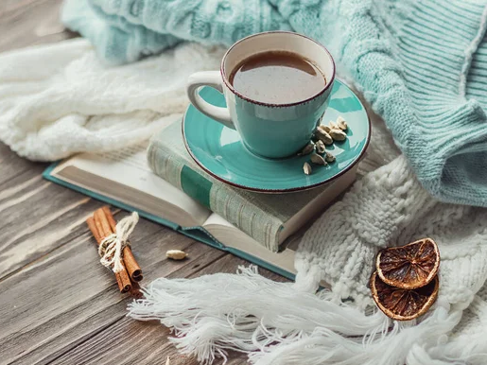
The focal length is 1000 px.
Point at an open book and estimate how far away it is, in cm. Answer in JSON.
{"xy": [163, 201], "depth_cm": 85.4}
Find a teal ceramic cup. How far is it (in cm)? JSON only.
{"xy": [267, 116], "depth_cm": 77.2}
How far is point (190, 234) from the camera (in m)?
0.852
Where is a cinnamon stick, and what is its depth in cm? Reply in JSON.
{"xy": [99, 235], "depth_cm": 84.4}
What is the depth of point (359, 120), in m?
0.835
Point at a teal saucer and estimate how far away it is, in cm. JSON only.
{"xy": [273, 172], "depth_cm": 80.8}
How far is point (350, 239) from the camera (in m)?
0.808
